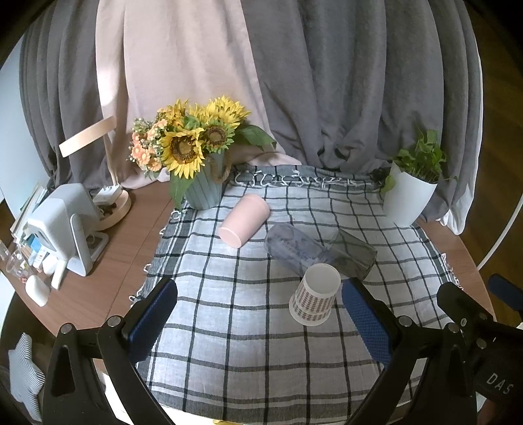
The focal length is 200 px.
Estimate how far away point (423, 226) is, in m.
0.454
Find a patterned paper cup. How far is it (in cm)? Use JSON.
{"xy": [311, 301], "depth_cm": 25.2}
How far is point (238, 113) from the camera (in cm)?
40.0
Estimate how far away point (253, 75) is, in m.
0.461
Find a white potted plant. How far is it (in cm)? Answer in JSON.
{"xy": [411, 182], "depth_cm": 36.4}
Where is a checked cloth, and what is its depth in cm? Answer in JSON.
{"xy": [231, 354], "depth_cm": 25.3}
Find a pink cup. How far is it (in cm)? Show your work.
Pixel: (247, 216)
Edge pixels: (225, 242), (262, 198)
Size in pixels = √((262 − 225)² + (242 − 198)²) = 57 px
True size ≈ 11.9 cm
Depth = focal length × true size ÷ size in pixels = 200 × 11.9 ÷ 57 = 41.8 cm
